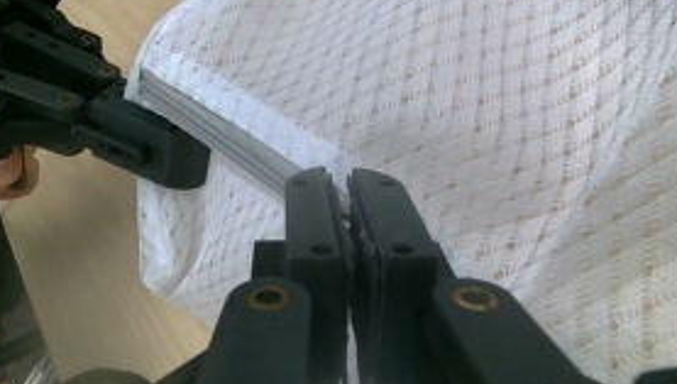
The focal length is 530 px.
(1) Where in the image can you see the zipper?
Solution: (228, 133)
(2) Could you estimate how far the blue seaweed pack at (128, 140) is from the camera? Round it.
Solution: I can't find the blue seaweed pack in this picture.
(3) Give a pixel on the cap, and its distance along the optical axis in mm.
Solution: I can't find the cap in this picture.
